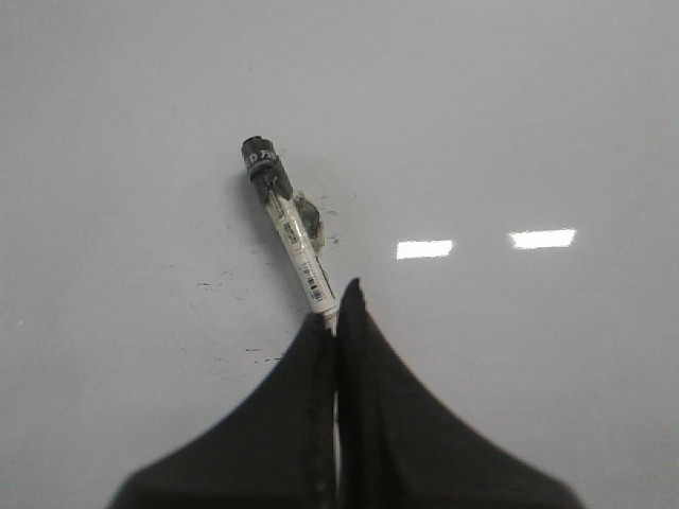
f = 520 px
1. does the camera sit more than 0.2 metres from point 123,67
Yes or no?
Yes
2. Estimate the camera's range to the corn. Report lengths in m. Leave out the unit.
Not in view
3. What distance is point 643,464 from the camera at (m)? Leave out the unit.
0.303
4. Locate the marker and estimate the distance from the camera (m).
290,228, 0.307 metres
